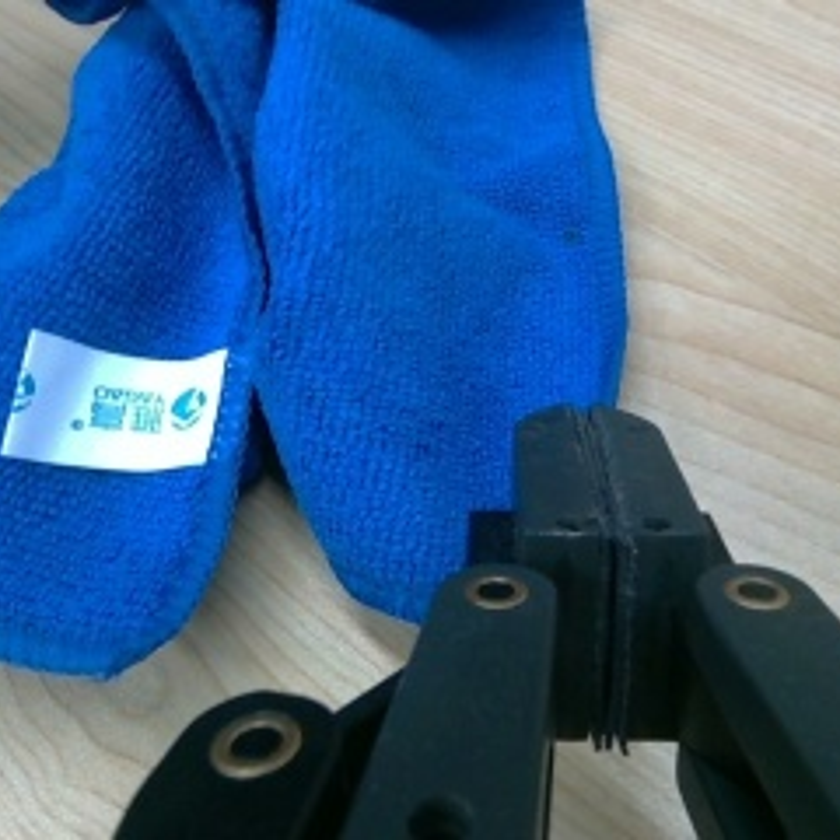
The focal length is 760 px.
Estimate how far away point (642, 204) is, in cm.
17.4
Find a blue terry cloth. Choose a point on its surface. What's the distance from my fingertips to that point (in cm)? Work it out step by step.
Where the fingertips would meet: at (573, 463), depth ≈ 11.2 cm
Blue terry cloth: at (449, 316), depth ≈ 13.9 cm
Forward = object depth - fingertip depth = 13.9 - 11.2 = 2.7 cm
Right of the fingertips ≈ -2.0 cm
Down from the fingertips ≈ -2.5 cm
Straight-line distance = √(forward² + right² + down²) = √(2.7² + (-2.0)² + (-2.5)²) = 4.2 cm
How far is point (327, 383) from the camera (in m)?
0.121
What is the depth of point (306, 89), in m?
0.151
